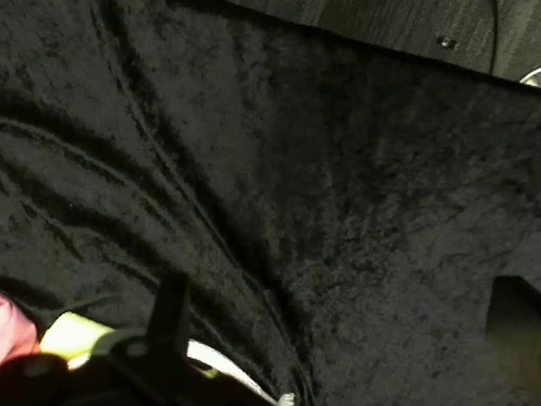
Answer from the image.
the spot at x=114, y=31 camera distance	15.3 in
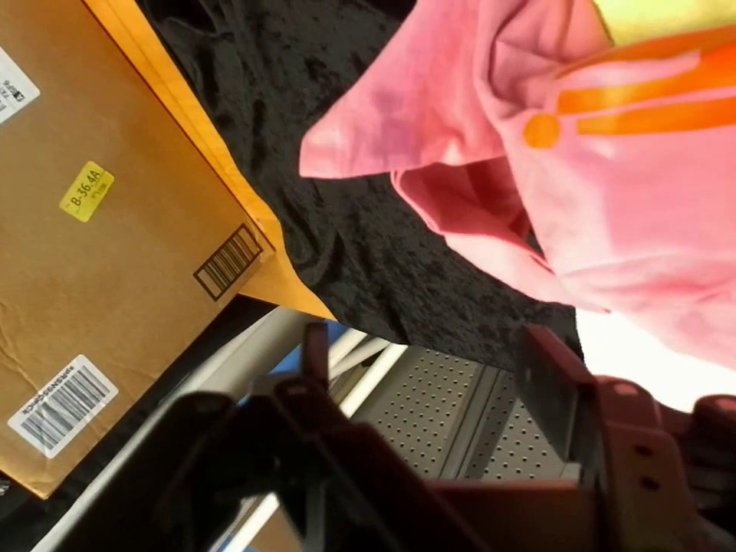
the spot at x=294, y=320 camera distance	57.8 in
